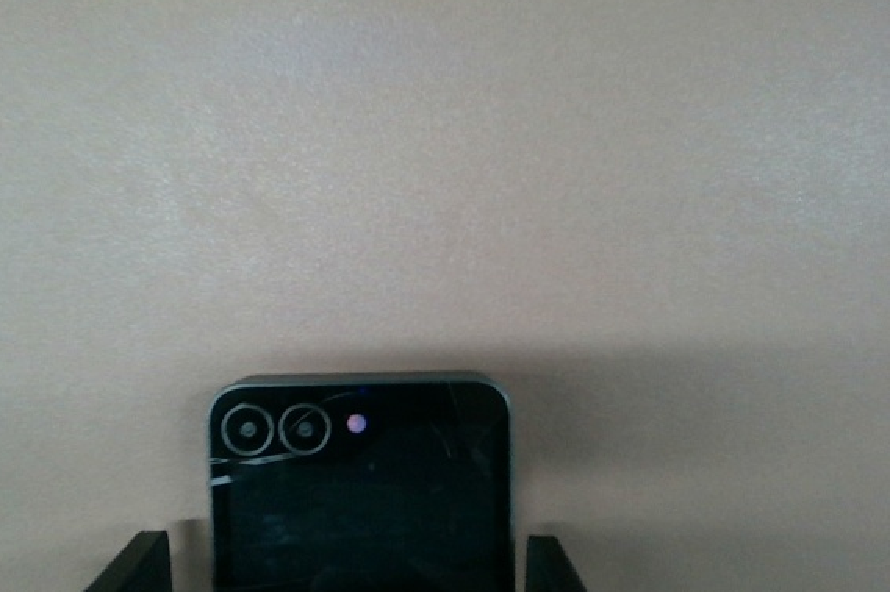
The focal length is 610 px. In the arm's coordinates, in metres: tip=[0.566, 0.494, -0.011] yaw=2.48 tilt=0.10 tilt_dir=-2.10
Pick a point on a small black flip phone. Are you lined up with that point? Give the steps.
Small black flip phone: at (360, 533)
Going straight down, the gripper lands at: (353, 550)
Offset right in the picture: about 0.004 m
Offset up in the picture: about 0.013 m
Picture right, in the arm's axes = (cos(yaw), sin(yaw)) = (cos(2.48), sin(2.48)) = (-0.789, 0.614)
Picture up, in the arm's axes = (-sin(yaw), cos(yaw)) = (-0.614, -0.789)
Move = offset right * picture right + offset up * picture up = 0.004 * (-0.789, 0.614) + 0.013 * (-0.614, -0.789) = (-0.011, -0.008) m
New position = tip + move = (0.566, 0.494) + (-0.011, -0.008) = (0.555, 0.486) m
Length of the move = sqrt((-0.011)^2 + (-0.008)^2) = 0.014 m
Lined up (within 0.02 m)? 0.014 < 0.02, so yes
